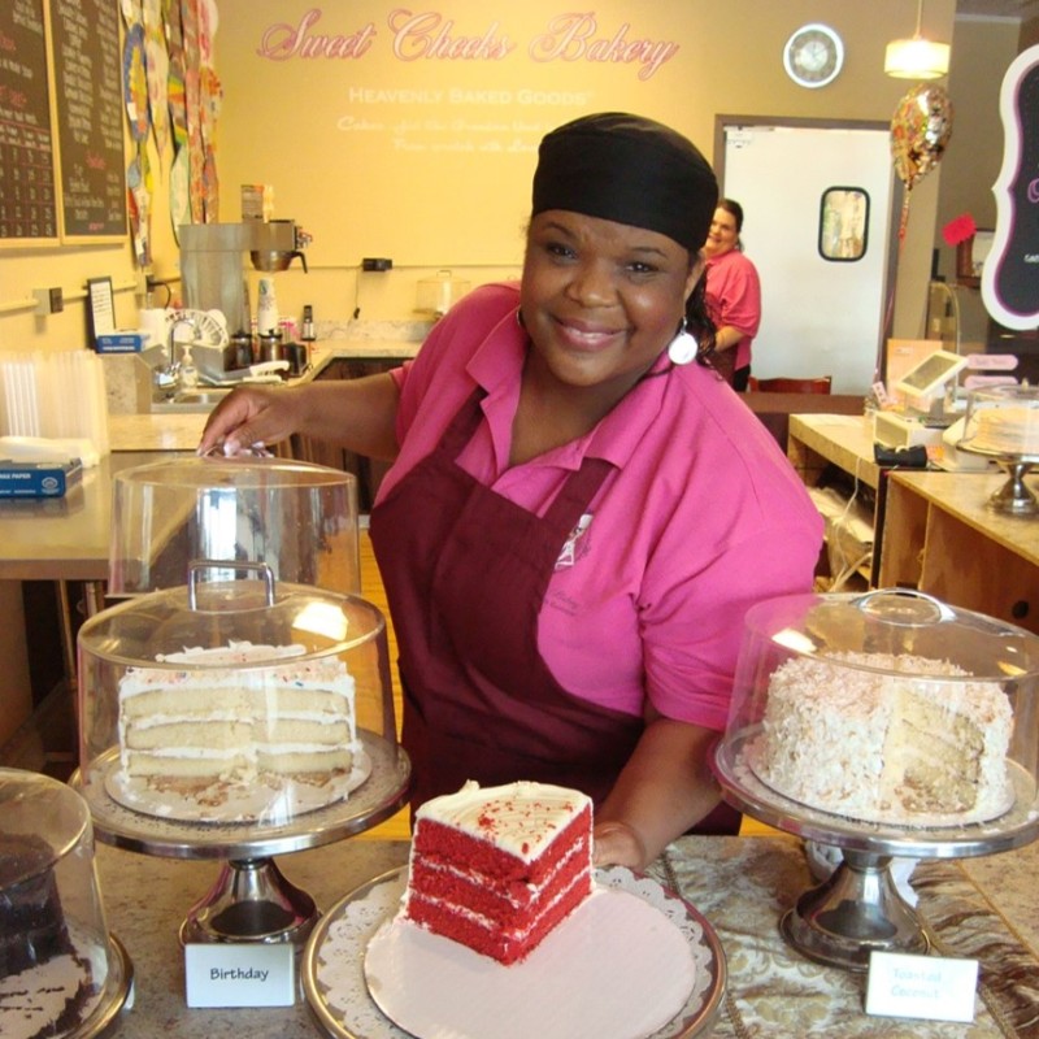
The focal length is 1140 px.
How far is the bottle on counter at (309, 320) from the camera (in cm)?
687.5
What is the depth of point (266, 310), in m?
5.445
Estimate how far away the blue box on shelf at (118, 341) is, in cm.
386.3
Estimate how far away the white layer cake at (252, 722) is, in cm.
112.6
